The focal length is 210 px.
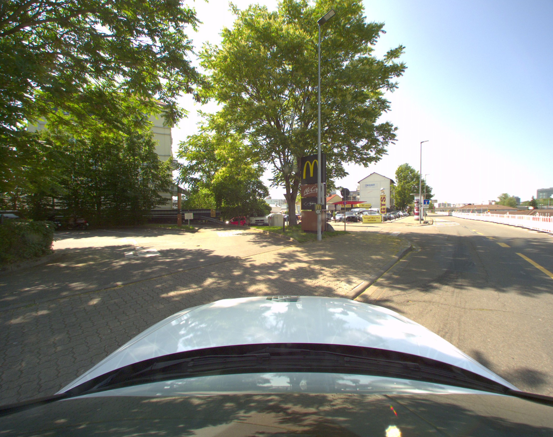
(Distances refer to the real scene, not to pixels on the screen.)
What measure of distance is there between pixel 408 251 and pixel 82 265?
1058 cm

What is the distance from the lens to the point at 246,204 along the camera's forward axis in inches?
740

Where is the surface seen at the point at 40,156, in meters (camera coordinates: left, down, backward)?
(6.00, -1.50, -5.17)

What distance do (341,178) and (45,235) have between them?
42.9ft

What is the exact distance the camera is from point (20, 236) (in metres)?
5.24

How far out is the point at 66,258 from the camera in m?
6.13

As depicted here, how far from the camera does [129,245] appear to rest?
8.93 metres

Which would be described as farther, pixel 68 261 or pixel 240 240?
pixel 240 240

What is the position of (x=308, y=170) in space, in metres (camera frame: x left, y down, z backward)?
(-1.58, -2.62, -11.69)

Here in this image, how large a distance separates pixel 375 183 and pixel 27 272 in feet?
262

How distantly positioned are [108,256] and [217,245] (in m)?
3.53

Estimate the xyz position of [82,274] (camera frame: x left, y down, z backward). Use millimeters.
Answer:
(4245, 1218, -4444)

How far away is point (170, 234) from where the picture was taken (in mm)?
12817

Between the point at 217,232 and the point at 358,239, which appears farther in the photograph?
the point at 217,232

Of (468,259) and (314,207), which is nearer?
(468,259)

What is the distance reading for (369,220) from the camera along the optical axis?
91.2 ft

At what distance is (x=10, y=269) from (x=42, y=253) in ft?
4.61

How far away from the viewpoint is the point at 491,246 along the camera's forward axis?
8730 millimetres

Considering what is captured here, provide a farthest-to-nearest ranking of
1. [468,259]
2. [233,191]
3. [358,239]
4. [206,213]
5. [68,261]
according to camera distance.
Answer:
[206,213]
[233,191]
[358,239]
[468,259]
[68,261]

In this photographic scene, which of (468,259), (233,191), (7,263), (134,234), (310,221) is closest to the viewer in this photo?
(7,263)

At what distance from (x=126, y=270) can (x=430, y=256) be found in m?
9.12

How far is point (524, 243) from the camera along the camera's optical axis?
9.24 meters

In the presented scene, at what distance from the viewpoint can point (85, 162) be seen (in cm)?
604
